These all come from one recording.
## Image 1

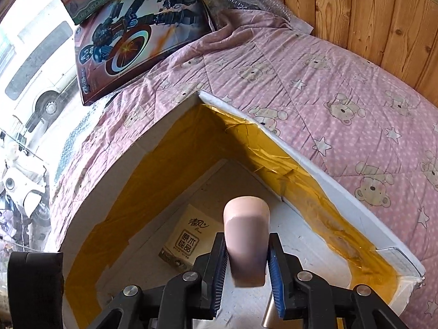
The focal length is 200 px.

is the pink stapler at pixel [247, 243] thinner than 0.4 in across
nope
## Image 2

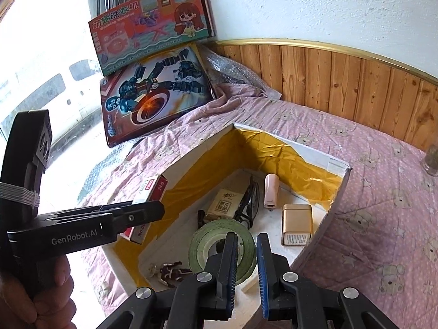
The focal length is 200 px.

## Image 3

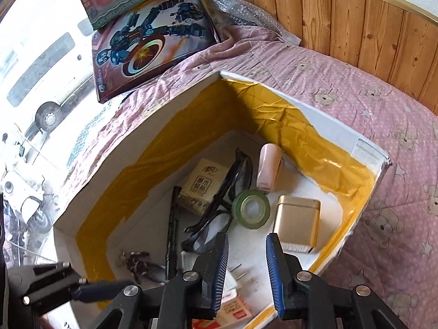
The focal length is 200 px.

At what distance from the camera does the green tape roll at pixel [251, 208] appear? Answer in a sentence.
The picture puts the green tape roll at pixel [251, 208] at a depth of 8.9 in.
